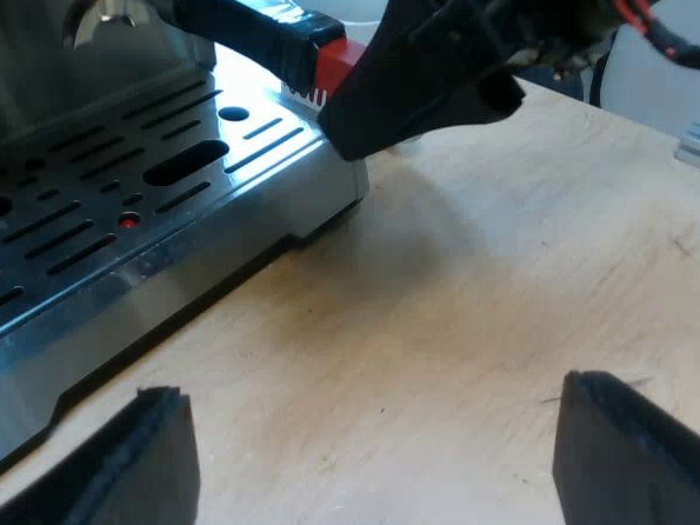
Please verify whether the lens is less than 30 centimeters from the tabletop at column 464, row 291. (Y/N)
N
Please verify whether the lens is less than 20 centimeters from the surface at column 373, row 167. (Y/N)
N
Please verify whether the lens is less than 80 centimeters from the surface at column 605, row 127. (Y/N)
Y
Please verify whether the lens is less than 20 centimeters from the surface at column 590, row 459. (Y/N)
Y
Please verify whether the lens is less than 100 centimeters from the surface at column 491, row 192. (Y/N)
Y
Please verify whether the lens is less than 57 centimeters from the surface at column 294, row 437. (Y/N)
Y
